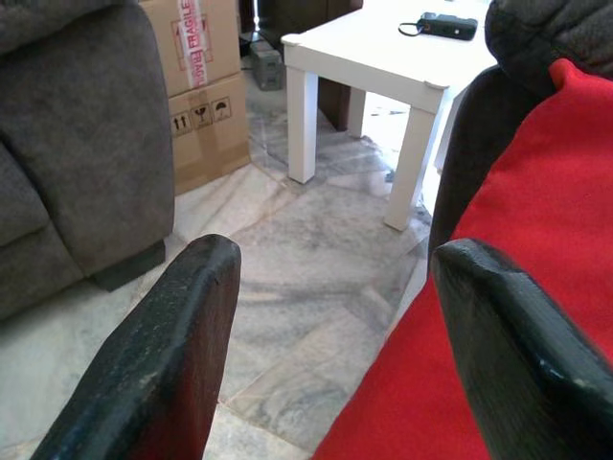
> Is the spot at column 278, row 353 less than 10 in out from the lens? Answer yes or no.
No
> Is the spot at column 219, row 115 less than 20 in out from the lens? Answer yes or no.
No
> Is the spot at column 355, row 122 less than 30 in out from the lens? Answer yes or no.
No
